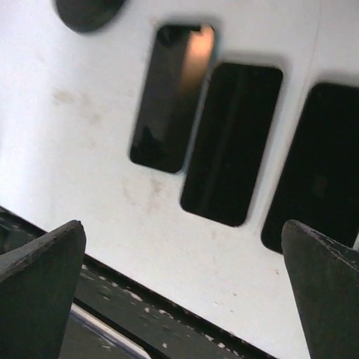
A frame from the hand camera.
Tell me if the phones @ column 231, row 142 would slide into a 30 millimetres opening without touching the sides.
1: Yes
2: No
2: No
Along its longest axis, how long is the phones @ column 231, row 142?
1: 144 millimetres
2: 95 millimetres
1: 144 millimetres
